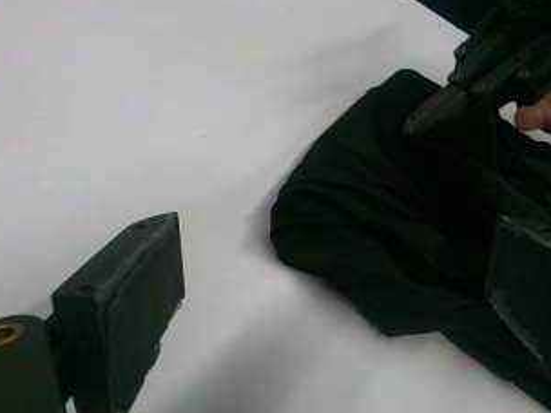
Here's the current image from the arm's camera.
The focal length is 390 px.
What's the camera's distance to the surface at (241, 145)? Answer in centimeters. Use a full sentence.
From where the picture was taken, the surface at (241, 145) is about 20.0 cm away.
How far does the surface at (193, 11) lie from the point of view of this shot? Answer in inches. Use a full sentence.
The camera is separated from the surface at (193, 11) by 10.7 in.
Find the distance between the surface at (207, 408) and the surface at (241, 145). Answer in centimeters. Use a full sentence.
Taking depth into account, the surface at (207, 408) and the surface at (241, 145) are 12.2 cm apart.
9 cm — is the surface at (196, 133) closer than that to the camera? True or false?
False
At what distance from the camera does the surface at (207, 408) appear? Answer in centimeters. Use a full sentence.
From where the picture was taken, the surface at (207, 408) is about 12.1 cm away.
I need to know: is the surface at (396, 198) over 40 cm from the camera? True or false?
False
